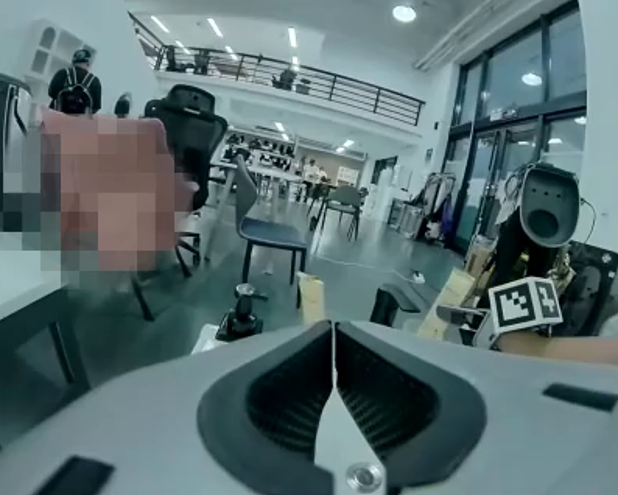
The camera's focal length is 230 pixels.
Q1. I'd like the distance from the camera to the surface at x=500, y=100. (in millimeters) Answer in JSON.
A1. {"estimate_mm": 2890}

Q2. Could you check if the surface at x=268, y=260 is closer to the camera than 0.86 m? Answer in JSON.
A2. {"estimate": false}

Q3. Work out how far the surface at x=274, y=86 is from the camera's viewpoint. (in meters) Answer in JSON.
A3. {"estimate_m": 5.120}

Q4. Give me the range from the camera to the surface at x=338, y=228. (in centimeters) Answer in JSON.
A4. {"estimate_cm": 399.6}

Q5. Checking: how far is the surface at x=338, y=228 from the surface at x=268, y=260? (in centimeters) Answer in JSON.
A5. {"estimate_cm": 237.6}

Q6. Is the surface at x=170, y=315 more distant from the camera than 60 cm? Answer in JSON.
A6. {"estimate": true}

